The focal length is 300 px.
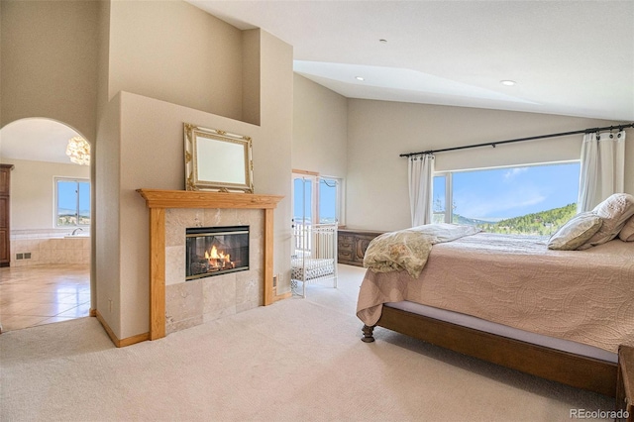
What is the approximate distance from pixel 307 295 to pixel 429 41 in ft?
11.0

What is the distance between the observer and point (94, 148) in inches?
135

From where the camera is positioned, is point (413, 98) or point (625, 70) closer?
point (625, 70)

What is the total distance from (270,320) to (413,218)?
383 centimetres

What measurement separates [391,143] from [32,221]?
7824 mm

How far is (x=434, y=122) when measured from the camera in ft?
19.2

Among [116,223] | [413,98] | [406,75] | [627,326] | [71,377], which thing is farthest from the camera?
[413,98]

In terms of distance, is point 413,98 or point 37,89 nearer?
point 37,89

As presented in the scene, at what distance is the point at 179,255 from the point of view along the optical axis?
3.01 m

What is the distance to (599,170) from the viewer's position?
411 centimetres

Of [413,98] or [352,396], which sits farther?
[413,98]

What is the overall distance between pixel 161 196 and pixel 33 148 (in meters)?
5.66

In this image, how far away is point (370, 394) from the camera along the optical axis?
1964 millimetres

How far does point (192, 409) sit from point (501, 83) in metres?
4.27

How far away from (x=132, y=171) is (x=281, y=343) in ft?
6.86

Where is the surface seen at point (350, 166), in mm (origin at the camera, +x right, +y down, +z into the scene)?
(805, -1070, 7250)

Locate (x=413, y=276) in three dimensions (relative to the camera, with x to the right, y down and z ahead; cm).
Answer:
(80, 55, 248)

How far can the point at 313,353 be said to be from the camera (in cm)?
254

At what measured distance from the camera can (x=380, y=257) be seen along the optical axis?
2617 millimetres

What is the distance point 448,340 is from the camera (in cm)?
233

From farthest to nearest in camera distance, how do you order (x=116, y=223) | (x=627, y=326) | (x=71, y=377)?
(x=116, y=223)
(x=71, y=377)
(x=627, y=326)

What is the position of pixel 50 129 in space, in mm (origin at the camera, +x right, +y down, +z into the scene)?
(-5194, -1590, 5812)

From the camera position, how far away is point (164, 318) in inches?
114
